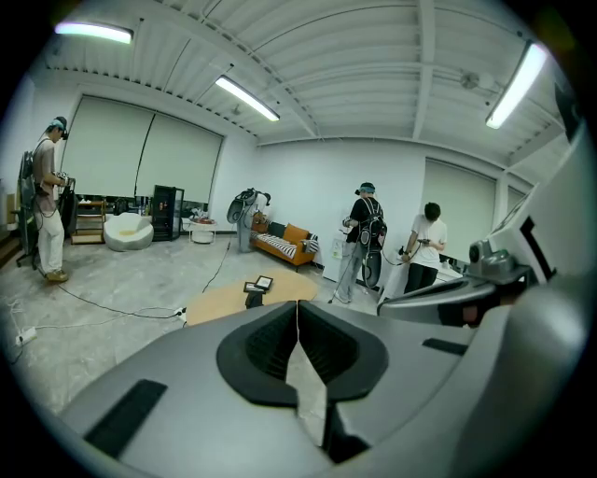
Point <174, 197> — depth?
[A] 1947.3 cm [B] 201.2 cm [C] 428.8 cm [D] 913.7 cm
B
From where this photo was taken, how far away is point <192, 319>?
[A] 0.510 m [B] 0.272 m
A
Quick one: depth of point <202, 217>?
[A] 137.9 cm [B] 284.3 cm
B
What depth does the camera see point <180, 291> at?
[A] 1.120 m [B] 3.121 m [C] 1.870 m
A
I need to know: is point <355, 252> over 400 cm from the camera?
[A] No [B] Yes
A
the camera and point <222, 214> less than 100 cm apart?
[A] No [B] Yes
A
